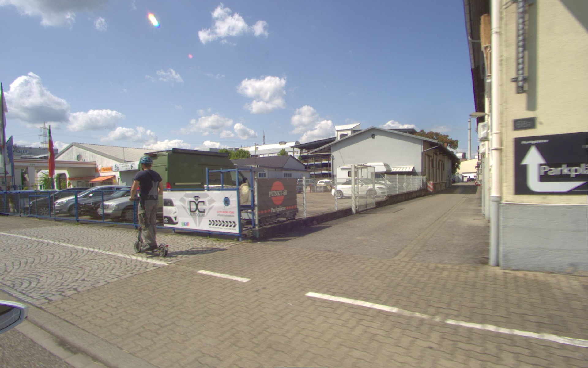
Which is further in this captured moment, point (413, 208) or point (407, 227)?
point (413, 208)

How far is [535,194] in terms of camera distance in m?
4.28

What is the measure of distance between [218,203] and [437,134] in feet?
211

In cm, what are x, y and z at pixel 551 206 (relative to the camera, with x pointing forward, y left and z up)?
(418, -358, -22)

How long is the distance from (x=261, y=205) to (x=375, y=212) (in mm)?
7536

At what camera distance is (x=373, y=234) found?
818cm

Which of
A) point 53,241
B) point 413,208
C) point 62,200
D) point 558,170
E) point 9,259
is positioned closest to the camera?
point 558,170

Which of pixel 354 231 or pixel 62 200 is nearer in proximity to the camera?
pixel 354 231

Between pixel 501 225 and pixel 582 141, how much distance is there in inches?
57.0

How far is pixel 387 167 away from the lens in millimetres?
27398

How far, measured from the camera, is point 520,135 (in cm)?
437

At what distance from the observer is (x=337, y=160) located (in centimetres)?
3713

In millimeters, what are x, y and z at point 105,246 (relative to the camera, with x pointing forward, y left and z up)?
(7326, 4605, -1325)

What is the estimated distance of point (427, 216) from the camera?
12.0 m

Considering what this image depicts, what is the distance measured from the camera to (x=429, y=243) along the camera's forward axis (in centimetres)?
699

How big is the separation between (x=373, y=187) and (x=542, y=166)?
1127 centimetres

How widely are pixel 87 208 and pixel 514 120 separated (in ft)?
44.0

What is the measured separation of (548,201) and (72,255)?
870 cm

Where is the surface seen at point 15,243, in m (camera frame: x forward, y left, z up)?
(8.06, 7.48, -1.38)

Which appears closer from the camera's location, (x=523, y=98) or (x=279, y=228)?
(x=523, y=98)

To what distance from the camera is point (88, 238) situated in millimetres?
8400

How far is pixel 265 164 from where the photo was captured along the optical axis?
71004mm

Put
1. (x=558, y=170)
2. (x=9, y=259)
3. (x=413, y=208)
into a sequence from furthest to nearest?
(x=413, y=208) > (x=9, y=259) > (x=558, y=170)
